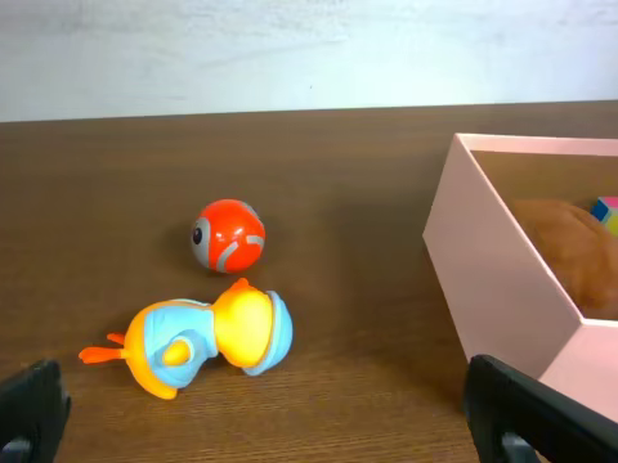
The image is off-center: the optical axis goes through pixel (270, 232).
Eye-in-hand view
xyz of the orange-and-blue duck toy relative to the camera, in millimetres, axes x right, y down, z forward. Answer: [-49, 55, 237]
Estimate the position of the red ball with respect to the gripper's fingertips: three numbers x, y, z in millimetres, camera axes x right, y down, z forward. Answer: [-29, -36, 215]
